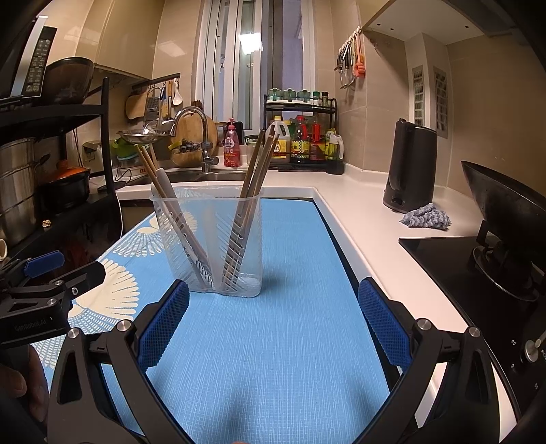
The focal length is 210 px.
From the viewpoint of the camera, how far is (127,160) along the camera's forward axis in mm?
993

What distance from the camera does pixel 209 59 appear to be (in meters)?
1.069

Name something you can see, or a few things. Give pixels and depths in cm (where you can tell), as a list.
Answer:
- dark kettle [409,171]: 43.9 cm
- white counter [358,212]: 48.8 cm
- blue cloth [426,217]: 40.7 cm
- wok [505,212]

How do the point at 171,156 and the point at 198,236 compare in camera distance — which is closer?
the point at 198,236

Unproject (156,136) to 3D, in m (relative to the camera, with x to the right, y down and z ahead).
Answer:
(-0.673, -0.505, 1.001)

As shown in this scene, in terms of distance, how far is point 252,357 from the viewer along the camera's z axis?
0.668ft

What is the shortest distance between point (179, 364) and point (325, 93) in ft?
4.174

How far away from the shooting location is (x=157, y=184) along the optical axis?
0.801 feet

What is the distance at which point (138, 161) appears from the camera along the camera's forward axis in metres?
1.041

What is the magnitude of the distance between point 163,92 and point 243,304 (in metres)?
1.403

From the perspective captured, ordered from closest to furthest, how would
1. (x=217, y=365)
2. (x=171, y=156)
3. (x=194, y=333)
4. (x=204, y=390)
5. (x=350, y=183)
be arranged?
(x=204, y=390), (x=217, y=365), (x=194, y=333), (x=350, y=183), (x=171, y=156)

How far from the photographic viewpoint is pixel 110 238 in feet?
2.516

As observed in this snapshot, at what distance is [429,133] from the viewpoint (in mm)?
396

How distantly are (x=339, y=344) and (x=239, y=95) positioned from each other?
55.72 inches

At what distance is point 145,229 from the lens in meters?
0.469

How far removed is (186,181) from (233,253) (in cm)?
90.8

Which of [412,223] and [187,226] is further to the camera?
[412,223]

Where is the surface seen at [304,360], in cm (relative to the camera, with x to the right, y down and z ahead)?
(3.6, 15.4, 19.9)
